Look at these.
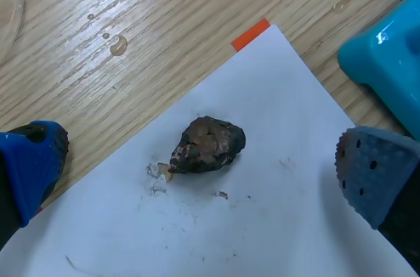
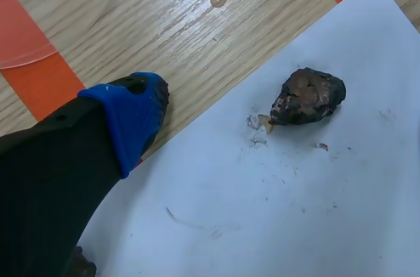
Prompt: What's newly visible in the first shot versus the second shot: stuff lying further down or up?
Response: Up.

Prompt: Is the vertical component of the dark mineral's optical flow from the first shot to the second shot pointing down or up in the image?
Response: Up.

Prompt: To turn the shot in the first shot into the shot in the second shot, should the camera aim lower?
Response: Yes.

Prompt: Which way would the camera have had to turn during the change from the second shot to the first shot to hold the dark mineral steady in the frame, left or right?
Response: Left.

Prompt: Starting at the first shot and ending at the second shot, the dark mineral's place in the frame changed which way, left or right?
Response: Right.

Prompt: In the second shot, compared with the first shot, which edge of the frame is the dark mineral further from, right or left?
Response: Left.

